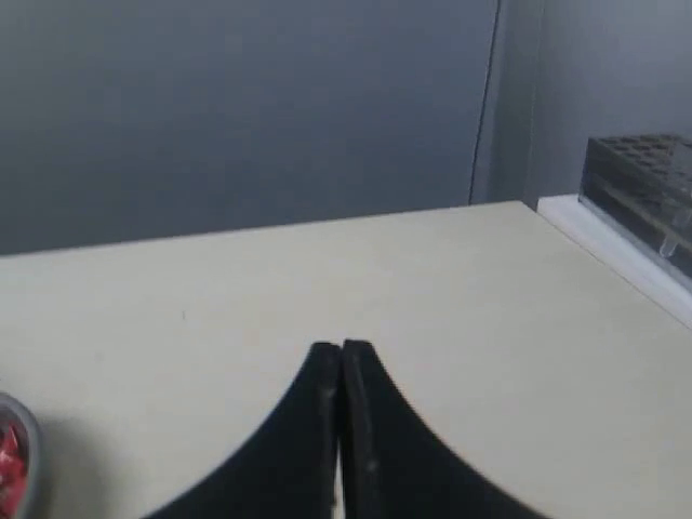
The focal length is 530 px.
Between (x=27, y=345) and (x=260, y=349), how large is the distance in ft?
0.70

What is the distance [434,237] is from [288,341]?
0.25 metres

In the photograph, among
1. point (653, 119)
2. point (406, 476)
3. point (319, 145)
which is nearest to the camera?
point (406, 476)

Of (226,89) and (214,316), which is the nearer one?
(214,316)

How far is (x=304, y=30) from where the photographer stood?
31.26 inches

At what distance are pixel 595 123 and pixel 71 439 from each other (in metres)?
0.79

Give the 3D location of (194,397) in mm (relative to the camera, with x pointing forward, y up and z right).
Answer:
(418, -125, -117)

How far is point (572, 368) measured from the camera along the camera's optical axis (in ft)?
1.41

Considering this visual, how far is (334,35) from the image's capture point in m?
0.81

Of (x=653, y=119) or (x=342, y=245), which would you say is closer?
(x=342, y=245)

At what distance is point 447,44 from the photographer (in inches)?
34.16

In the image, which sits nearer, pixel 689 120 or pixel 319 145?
pixel 689 120

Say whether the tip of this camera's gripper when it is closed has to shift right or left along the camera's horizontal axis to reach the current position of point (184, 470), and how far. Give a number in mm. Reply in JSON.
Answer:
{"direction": "left", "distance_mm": 106}

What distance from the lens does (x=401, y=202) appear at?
96.9 cm

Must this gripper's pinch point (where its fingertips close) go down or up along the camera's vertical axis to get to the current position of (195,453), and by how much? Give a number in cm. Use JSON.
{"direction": "down", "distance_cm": 11.8}

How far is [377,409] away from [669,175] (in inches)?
22.90

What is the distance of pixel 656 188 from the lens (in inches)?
21.71

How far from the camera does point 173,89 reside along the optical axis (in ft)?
2.56

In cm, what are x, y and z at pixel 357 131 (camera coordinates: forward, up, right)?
(88.6, 17.5, 2.2)

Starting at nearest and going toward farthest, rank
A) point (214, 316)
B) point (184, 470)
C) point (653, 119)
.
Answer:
point (184, 470), point (214, 316), point (653, 119)

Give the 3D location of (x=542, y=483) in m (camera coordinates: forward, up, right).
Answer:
(0.338, -0.155, 0.124)

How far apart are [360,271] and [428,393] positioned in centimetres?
19.2

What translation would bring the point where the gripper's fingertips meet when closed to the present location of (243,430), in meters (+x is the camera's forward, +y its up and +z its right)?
(0.266, -0.108, -0.072)

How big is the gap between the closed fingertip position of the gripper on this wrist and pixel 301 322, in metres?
0.38

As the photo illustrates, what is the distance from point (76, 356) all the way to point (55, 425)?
0.08 meters

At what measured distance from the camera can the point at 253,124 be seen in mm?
833

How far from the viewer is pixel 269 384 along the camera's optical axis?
427 mm
